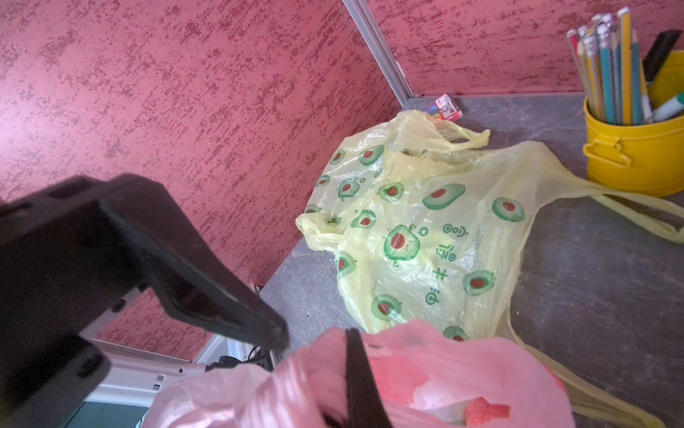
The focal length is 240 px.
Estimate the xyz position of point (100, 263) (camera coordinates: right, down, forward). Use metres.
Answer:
(-0.095, 0.020, 0.095)

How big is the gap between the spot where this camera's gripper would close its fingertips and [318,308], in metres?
0.454

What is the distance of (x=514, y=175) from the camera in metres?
0.351

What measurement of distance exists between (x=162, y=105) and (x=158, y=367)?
457 millimetres

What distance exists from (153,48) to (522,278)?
0.731m

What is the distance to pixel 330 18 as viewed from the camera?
1.964 ft

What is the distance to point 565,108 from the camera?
15.96 inches

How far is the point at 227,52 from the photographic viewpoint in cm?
52.5

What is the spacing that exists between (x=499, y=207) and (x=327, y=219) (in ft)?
1.123

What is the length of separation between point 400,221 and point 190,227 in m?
0.372

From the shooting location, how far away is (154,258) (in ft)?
0.319

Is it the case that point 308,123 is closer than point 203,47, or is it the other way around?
point 203,47

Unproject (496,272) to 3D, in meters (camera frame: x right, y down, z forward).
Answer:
(0.205, 0.076, 0.311)

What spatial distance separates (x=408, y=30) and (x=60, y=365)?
0.719 m

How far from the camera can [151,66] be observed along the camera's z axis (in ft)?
1.557

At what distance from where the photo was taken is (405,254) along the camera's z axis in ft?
1.329

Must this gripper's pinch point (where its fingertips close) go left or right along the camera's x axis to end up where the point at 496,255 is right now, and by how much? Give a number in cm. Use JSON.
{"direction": "right", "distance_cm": 21.1}

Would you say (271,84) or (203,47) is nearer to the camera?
(203,47)

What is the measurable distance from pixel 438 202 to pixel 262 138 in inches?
17.63

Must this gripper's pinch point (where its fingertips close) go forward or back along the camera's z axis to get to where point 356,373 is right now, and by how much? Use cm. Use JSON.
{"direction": "back", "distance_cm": 2.3}

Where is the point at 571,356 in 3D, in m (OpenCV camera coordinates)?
(0.251, 0.147, 0.257)

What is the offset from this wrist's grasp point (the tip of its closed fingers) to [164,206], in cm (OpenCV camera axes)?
(-7.0, -5.2, 0.1)

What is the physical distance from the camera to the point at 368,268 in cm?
42.6

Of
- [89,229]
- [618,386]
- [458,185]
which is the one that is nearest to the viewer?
[89,229]

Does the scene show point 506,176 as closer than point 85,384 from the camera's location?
No

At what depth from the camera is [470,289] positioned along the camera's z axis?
326 millimetres

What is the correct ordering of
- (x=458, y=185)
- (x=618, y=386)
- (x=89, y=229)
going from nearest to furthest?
(x=89, y=229)
(x=618, y=386)
(x=458, y=185)
